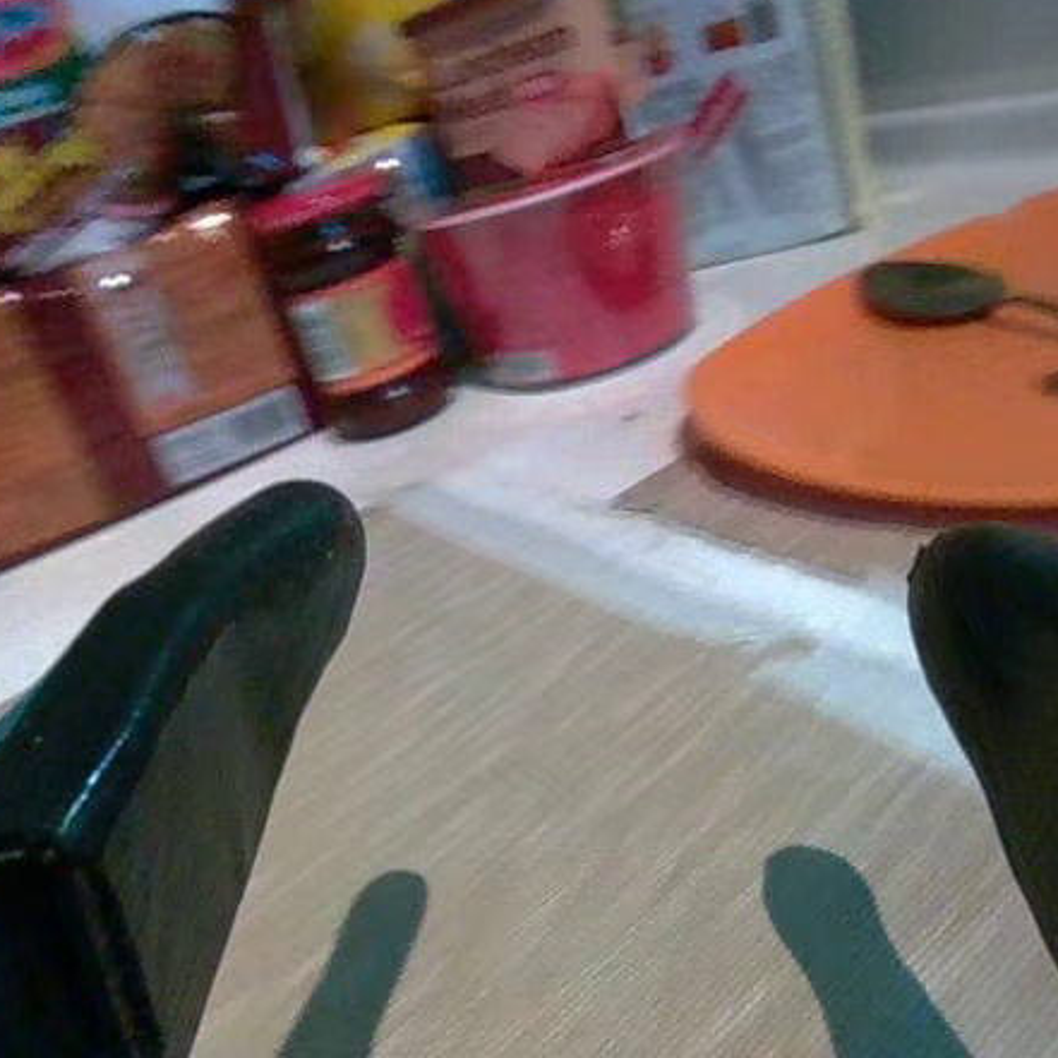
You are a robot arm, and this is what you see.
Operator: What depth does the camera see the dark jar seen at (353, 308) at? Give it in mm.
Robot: 398 mm
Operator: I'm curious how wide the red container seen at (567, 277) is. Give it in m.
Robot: 0.099 m
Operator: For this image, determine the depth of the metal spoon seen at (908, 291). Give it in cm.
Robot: 34.9 cm
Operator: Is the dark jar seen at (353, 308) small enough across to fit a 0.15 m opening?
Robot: Yes
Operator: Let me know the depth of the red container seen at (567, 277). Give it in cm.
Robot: 38.2 cm
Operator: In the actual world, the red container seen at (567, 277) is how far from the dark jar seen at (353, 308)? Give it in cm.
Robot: 8.9 cm
